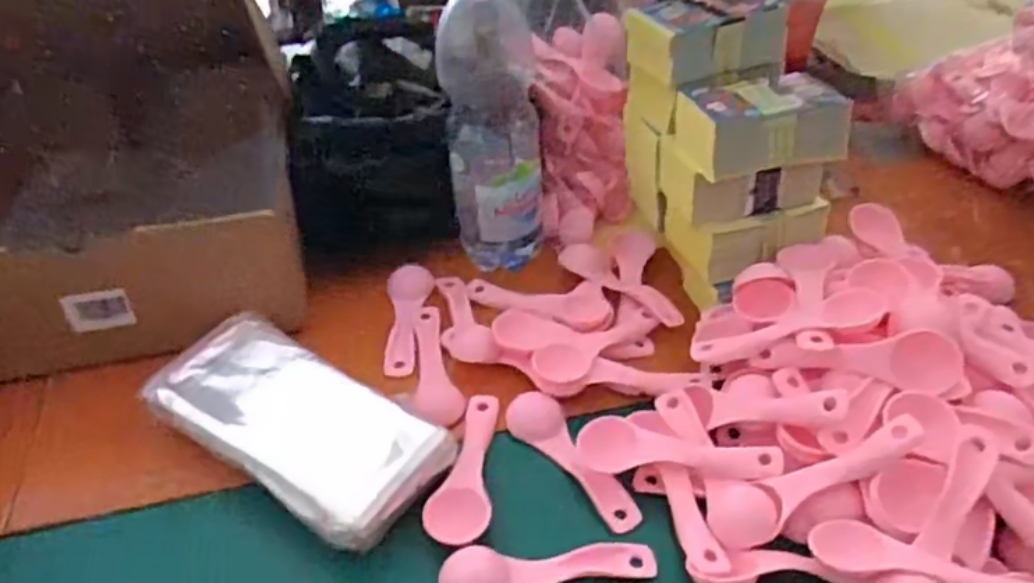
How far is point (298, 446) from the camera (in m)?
0.474
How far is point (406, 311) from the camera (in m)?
0.583
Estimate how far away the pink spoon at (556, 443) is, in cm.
49.0
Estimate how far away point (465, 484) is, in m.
0.476
